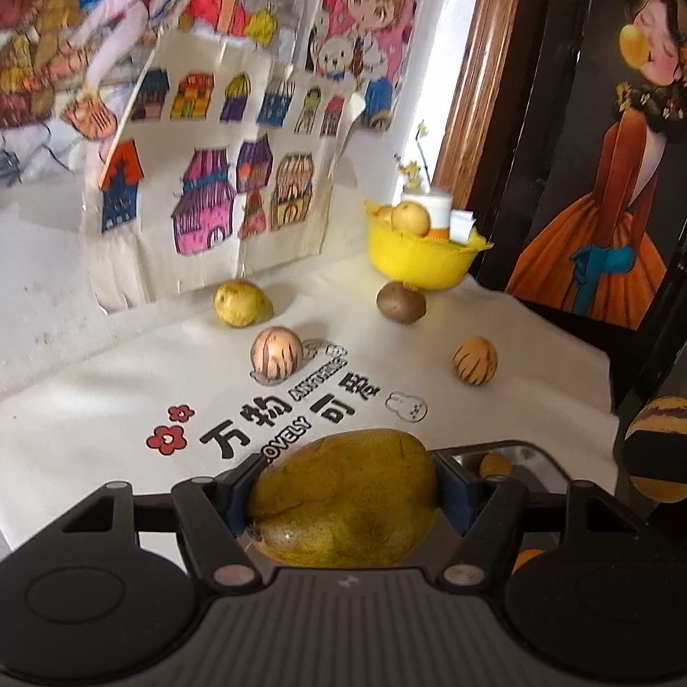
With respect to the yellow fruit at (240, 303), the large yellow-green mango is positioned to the right in the frame.
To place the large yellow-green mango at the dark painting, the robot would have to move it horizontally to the right in the image.
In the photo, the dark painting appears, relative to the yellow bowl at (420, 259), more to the right.
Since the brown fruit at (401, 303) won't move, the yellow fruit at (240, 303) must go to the right in the image to meet it.
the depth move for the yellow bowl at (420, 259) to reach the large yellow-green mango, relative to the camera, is closer
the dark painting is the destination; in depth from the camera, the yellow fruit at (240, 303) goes farther
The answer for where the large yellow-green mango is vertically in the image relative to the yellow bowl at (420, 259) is down.
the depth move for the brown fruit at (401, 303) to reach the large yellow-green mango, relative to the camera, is closer
